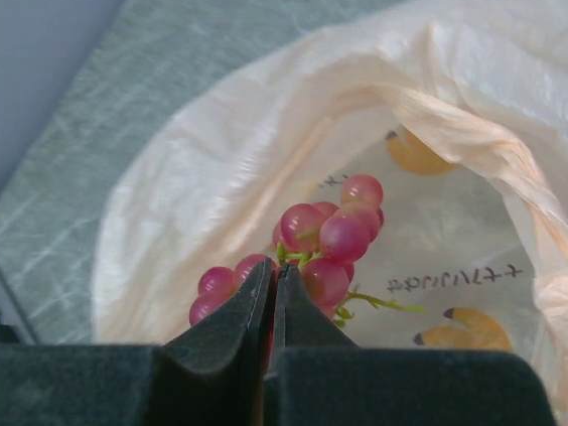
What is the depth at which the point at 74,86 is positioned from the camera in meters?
0.539

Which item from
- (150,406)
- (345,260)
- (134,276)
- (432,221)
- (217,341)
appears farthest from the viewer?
(432,221)

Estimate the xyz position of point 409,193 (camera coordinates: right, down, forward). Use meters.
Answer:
(0.087, -0.013, 0.303)

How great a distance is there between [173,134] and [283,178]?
78 millimetres

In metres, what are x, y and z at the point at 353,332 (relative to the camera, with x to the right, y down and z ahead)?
(0.048, 0.082, 0.299)

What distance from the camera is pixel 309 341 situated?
0.080m

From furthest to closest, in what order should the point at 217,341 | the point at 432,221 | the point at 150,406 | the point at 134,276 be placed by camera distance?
the point at 432,221, the point at 134,276, the point at 217,341, the point at 150,406

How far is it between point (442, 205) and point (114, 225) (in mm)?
211

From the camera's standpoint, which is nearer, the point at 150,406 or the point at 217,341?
the point at 150,406

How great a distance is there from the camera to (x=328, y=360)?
3.3 centimetres

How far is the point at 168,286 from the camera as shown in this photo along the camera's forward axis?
0.248m

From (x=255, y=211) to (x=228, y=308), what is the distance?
14.5 centimetres

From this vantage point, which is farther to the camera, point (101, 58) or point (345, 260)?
point (101, 58)

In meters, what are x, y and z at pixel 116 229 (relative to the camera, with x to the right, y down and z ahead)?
(-0.100, 0.010, 0.262)

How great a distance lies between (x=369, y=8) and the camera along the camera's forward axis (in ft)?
1.190

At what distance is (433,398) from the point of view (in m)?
0.030

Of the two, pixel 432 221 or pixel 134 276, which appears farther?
pixel 432 221

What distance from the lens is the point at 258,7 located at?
0.424m

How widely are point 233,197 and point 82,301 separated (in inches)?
11.05

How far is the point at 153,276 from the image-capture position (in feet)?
0.817

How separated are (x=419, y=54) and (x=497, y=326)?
0.547 feet

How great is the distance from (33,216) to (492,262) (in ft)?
1.599

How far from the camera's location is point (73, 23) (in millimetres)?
538
